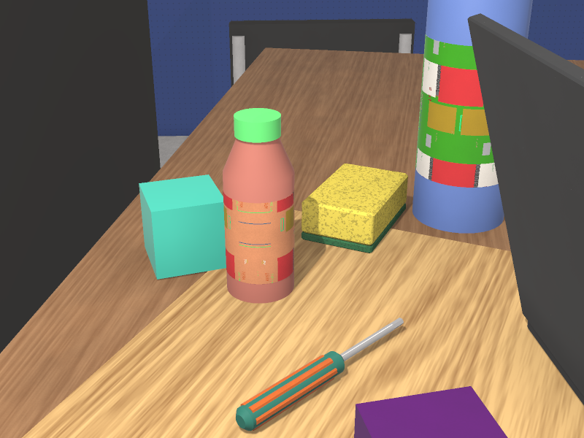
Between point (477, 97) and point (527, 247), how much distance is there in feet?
0.56

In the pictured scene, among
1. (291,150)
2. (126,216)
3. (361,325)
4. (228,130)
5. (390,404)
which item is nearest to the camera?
(390,404)

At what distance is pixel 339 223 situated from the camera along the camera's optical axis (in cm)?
58.1

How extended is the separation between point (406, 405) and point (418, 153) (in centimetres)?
31.7

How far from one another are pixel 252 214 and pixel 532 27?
3276 mm

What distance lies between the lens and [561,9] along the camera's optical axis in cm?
342.3

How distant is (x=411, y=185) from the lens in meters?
0.70

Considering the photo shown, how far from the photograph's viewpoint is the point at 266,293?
51.4cm

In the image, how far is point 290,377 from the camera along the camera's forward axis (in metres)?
0.42

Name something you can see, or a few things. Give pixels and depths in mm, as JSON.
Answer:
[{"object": "bottle", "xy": [258, 209], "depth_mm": 487}, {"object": "cube", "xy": [183, 225], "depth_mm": 535}]

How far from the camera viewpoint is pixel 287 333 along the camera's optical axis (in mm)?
485

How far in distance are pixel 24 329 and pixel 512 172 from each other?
0.32m

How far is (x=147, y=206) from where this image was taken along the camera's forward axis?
536 millimetres

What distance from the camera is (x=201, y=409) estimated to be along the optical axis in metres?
0.42

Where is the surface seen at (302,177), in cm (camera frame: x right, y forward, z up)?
(1.0, 72.0, 3.9)

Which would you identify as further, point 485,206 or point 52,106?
point 52,106

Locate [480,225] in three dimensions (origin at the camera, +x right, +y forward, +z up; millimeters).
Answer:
(151, 614, -5)

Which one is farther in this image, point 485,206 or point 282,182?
point 485,206
